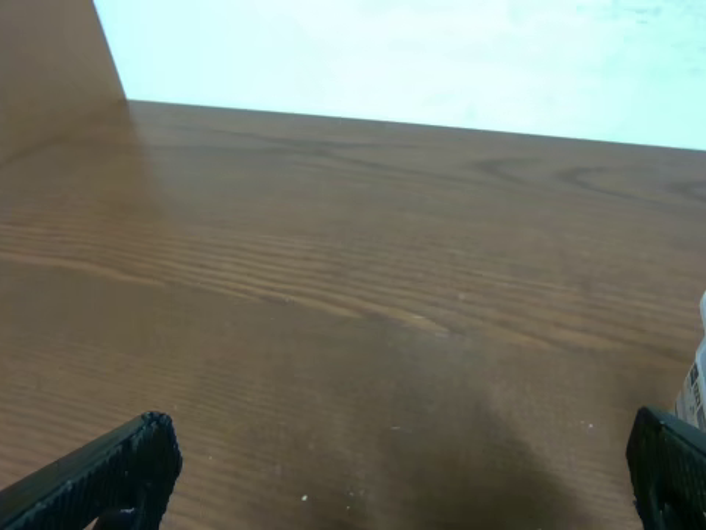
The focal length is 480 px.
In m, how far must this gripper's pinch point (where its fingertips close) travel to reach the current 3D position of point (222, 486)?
0.19

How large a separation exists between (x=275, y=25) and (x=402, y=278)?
1.277 ft

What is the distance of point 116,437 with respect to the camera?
82 mm

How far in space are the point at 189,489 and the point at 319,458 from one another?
68 mm

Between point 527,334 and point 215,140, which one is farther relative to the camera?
point 215,140

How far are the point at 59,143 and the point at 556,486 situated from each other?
0.63 metres

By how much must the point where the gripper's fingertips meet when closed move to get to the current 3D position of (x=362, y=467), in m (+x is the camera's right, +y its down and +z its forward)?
(-0.002, 0.073, 0.158)

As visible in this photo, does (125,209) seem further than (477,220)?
Yes

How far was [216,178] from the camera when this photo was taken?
508mm

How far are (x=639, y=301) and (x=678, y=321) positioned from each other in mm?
29

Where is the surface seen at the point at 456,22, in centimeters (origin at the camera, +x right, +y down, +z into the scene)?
(11.4, -26.5, 51.4)

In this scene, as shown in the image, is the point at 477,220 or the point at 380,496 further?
the point at 477,220

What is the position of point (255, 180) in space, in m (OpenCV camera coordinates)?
(-0.099, -0.087, 0.502)

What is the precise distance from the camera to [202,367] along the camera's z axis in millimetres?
313

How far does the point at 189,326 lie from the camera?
1.123 ft

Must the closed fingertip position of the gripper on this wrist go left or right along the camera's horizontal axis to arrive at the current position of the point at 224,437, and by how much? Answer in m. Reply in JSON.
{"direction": "left", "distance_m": 0.078}

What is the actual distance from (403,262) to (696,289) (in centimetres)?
22.5

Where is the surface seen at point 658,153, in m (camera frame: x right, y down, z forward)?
(0.345, -0.126, 0.510)

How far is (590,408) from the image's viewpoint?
10.63 inches

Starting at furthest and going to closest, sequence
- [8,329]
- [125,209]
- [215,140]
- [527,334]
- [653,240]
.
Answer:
[215,140], [125,209], [653,240], [8,329], [527,334]

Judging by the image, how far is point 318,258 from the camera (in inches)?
15.52

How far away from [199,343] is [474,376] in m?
0.18

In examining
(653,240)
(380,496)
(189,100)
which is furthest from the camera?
(189,100)

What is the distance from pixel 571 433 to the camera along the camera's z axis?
0.26 m

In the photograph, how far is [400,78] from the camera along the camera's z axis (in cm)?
56.9

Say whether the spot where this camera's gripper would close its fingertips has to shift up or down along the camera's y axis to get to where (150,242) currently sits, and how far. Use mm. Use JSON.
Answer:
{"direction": "up", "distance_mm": 54}

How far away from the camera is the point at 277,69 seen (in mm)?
614
